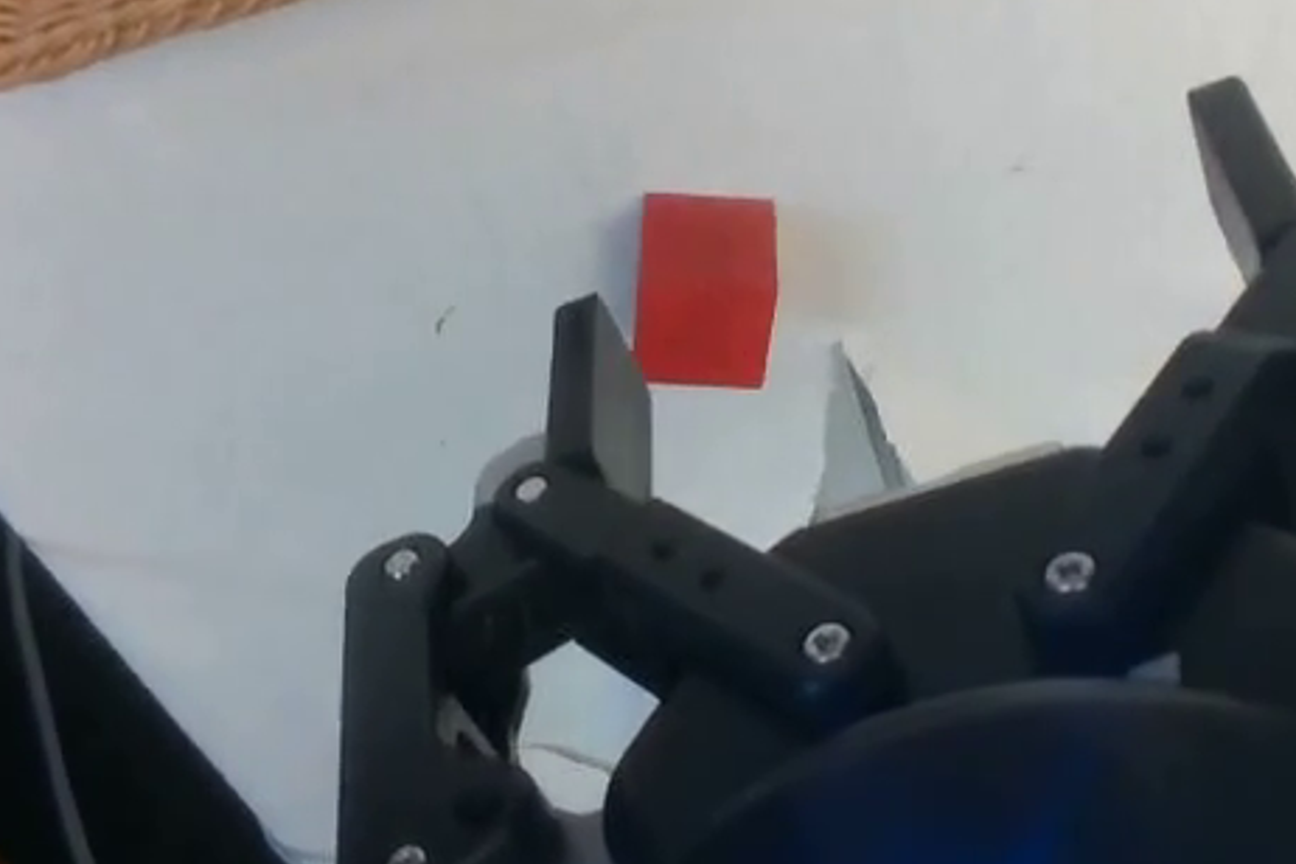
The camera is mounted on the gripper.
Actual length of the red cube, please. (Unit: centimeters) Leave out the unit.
7
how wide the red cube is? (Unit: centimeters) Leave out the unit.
5
